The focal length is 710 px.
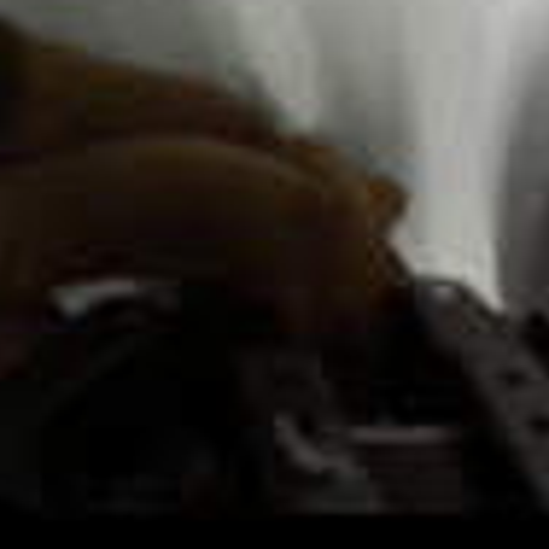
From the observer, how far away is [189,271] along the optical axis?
0.117 m

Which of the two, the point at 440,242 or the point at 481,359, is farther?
the point at 440,242

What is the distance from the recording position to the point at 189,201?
0.373 feet

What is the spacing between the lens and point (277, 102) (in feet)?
0.554

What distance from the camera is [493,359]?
10.3 cm

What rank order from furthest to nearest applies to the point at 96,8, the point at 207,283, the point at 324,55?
the point at 324,55 → the point at 96,8 → the point at 207,283

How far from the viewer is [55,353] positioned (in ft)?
0.339

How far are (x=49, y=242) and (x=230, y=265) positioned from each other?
0.098ft

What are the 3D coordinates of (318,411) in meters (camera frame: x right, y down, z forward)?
(0.005, 0.016, 0.088)

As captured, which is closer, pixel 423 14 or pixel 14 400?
pixel 14 400

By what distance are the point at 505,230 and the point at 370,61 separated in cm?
6.4

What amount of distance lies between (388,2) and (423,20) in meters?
0.011

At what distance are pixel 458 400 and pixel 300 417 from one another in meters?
0.026

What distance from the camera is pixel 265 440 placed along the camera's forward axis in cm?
8.3

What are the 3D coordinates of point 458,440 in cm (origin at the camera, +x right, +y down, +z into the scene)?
(2.2, 2.0, 9.6)

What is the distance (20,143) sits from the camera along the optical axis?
0.391ft

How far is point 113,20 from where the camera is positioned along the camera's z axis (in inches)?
5.88

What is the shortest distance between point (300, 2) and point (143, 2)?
0.125 ft

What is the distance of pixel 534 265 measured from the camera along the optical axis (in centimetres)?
21.2

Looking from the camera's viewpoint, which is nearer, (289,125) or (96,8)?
(96,8)

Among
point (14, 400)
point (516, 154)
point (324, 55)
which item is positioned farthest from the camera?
point (516, 154)

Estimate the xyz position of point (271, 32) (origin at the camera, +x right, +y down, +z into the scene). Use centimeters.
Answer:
(0.0, -5.8, 16.3)

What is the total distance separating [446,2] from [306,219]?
3.55 inches
